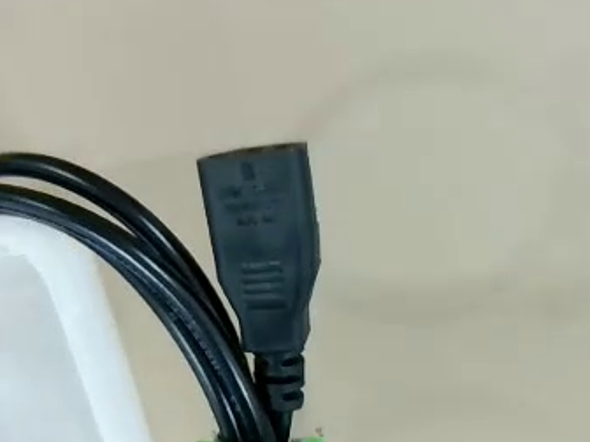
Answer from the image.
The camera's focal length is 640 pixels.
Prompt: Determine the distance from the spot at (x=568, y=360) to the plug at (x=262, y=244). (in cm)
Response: 36.5

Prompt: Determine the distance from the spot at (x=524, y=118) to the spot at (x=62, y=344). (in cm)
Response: 32.9

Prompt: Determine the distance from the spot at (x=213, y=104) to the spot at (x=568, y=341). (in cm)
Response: 28.5

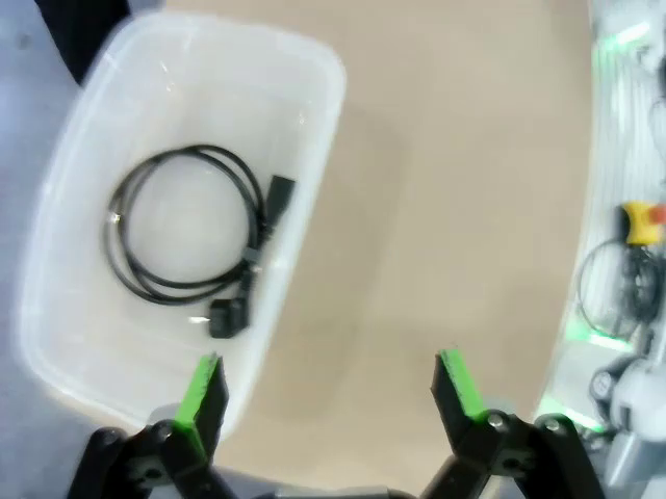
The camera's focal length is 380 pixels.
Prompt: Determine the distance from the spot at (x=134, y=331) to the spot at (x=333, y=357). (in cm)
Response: 21.0

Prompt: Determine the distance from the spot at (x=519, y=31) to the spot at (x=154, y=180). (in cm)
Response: 50.6

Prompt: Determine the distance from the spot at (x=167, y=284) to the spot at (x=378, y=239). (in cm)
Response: 21.8

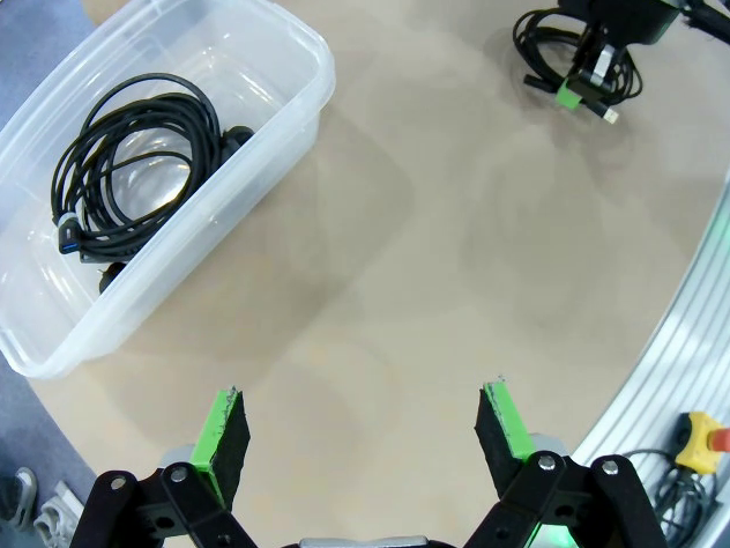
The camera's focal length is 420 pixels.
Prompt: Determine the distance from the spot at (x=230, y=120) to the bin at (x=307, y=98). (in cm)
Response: 14.3

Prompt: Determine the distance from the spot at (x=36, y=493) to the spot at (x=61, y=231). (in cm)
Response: 156.7

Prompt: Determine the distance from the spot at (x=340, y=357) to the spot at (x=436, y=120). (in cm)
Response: 23.8

